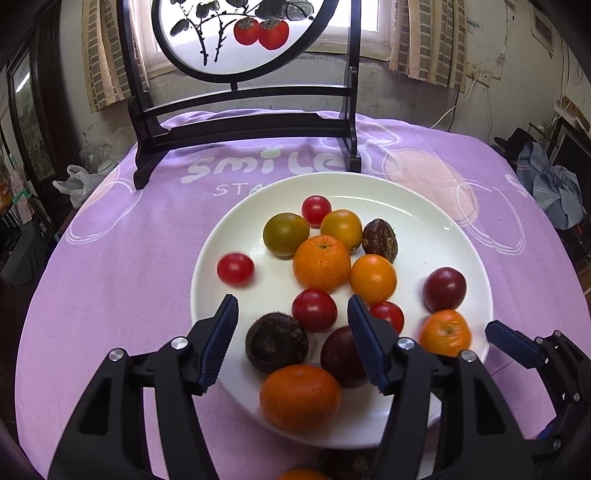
Q1. On the screen, which way vertically is the black stand located at [244, 122] from the blurred red tomato located at [235, 268]? Up or down?
A1. Up

Q2. Could you check if the mandarin is to the left or right of the blurred red tomato located at [235, 268] in this image?
A2. Right

Q3. Imagine someone sliding the blurred red tomato located at [235, 268] over to the white plate located at [425, 207]. Right or left, in the image?
A3. Right

